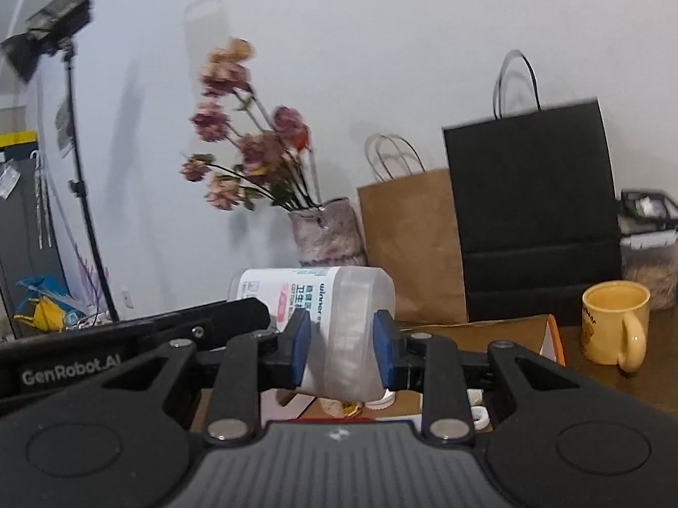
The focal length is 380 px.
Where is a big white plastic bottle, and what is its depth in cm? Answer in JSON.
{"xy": [341, 299], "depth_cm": 14.7}
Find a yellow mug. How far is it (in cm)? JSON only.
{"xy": [625, 318], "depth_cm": 32.6}
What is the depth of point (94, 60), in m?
1.360
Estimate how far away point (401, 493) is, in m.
0.043
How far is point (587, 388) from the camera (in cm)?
6.1
